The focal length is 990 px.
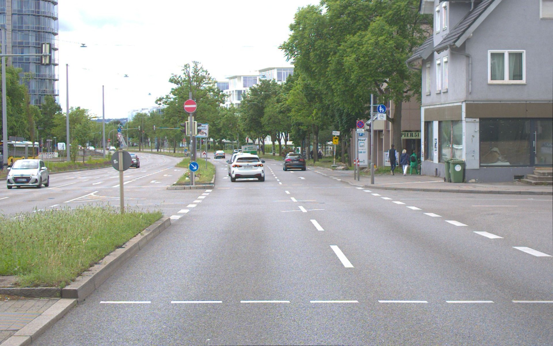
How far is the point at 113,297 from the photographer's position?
34.2 ft

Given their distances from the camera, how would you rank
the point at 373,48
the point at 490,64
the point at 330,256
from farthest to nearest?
the point at 373,48 > the point at 490,64 > the point at 330,256

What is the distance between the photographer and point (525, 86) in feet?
143

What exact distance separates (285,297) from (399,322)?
1789 millimetres

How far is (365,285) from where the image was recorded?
1142cm

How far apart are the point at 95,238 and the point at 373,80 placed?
1840 inches

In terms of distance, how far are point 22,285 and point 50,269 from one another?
0.54 m

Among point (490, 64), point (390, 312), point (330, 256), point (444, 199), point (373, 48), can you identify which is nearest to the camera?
point (390, 312)

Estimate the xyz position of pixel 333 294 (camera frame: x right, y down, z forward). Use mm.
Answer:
(639, 1358, 10794)

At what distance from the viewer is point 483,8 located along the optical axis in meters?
46.3

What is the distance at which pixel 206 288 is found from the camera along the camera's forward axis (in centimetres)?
1114

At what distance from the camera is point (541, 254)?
1519 centimetres

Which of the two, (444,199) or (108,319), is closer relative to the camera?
(108,319)

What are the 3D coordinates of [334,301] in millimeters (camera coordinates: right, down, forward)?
(624, 1374, 10352)

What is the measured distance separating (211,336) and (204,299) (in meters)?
2.11

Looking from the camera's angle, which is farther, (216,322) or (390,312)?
(390,312)

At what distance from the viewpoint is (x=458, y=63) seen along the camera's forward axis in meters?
47.2

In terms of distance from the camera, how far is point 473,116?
4371 centimetres

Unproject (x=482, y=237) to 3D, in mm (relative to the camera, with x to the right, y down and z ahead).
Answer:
(3849, 1252, 18311)

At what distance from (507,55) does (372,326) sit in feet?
121

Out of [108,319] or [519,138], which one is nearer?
[108,319]

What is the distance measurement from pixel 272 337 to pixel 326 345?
0.54m

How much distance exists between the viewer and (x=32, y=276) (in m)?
10.6
